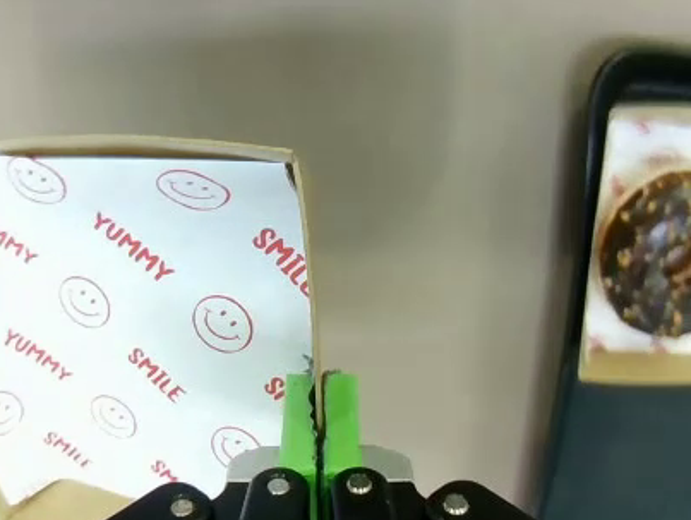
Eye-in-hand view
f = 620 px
- How far is pixel x=201, y=47 away from pixel x=69, y=181?
[A] 19.2 centimetres
[B] 34.1 centimetres
- A
- Which is nearest the camera out of pixel x=354, y=191 and pixel x=300, y=402?
[A] pixel x=354, y=191
[B] pixel x=300, y=402
- B
- What is the Euclidean distance between pixel x=674, y=368 and pixel x=450, y=306?
[A] 13.8 centimetres
[B] 29.8 centimetres
- A
- Please give distance of pixel x=324, y=289 from pixel x=300, y=402.
[A] 21.7 centimetres
[B] 10.9 centimetres
[C] 5.5 centimetres
- A
